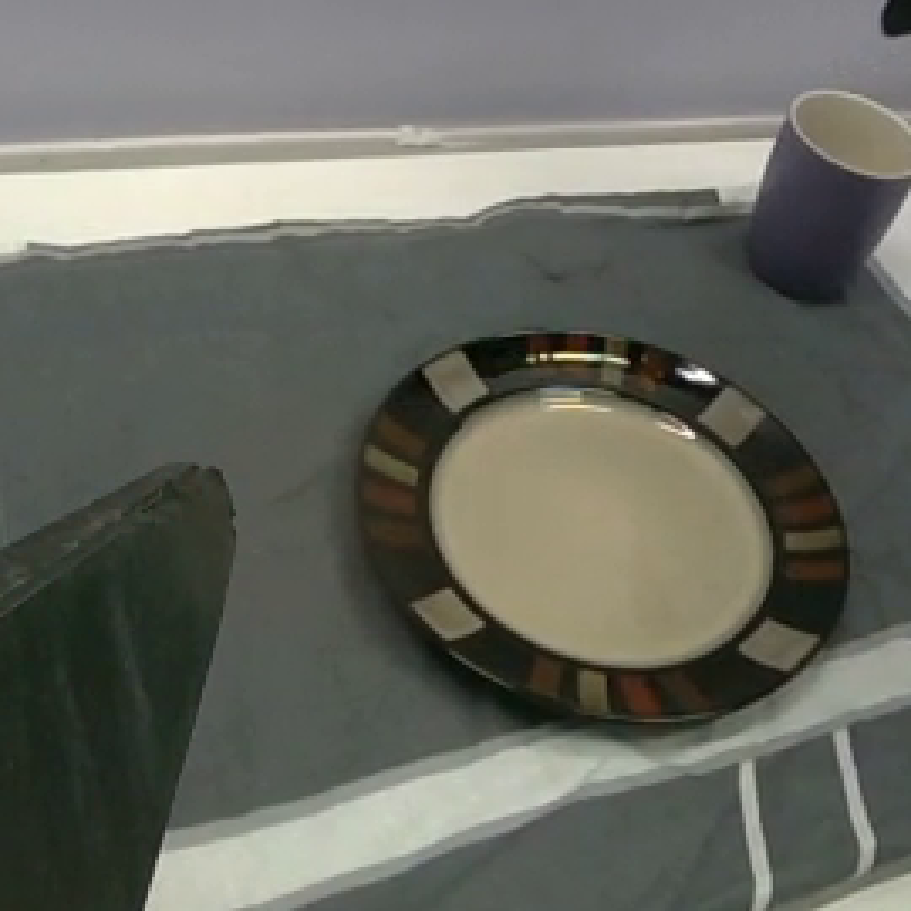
Straight-line distance, the grey placemat @ (x=413, y=865) to the plate @ (x=592, y=514) (cm)? -> 18.1
I need the width of the plate @ (x=592, y=514). (Unit: cm) -> 22.1
What's the depth to the plate @ (x=592, y=514) (cm)? -> 59.6
What depth would a depth sensor at the camera report for the grey placemat @ (x=413, y=865) (cm)? -> 45.9
